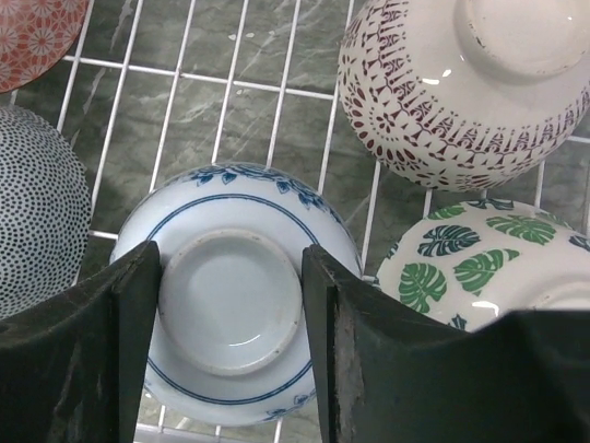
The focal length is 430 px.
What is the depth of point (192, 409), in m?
0.15
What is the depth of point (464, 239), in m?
0.18
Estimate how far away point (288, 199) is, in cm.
15.2
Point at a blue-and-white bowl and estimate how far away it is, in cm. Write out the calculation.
Location: (232, 225)
Opposite edges: (210, 166), (277, 417)
Size in pixels = √((277 - 210)² + (417 - 166)²) = 260 px
Real size ≈ 9.5 cm
Depth = focal length · real size / size in pixels = 430 · 9.5 / 260 = 15.7 cm
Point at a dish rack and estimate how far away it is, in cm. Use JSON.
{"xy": [164, 438], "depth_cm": 23.4}
